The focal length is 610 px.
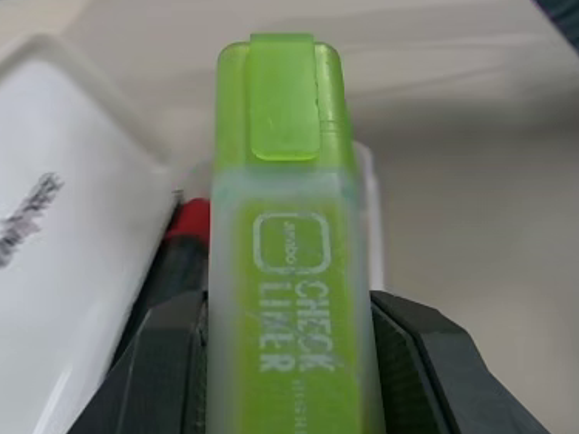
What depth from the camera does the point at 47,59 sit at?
0.270 meters

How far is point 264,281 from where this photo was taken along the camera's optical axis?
0.276 ft

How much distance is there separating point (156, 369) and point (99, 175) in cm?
21.0

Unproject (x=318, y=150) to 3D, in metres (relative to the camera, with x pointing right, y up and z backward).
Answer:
(0.005, 0.010, -0.099)

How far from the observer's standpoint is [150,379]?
66 millimetres

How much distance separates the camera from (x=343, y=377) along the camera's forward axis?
0.249ft

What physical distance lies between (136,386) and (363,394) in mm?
28

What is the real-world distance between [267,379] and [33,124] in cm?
20.7

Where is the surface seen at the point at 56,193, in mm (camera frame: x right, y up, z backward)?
(-92, 9, -236)

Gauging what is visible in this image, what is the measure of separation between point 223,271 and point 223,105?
33mm

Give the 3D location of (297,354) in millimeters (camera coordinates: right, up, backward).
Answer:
(1, -18, -78)

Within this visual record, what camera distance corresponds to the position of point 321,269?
85 millimetres

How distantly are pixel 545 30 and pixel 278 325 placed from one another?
1.271 feet

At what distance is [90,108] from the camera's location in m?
0.280

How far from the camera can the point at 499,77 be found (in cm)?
35.6

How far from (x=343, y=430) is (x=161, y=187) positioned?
0.234m

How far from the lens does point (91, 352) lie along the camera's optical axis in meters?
0.208

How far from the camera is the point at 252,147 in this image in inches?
3.88
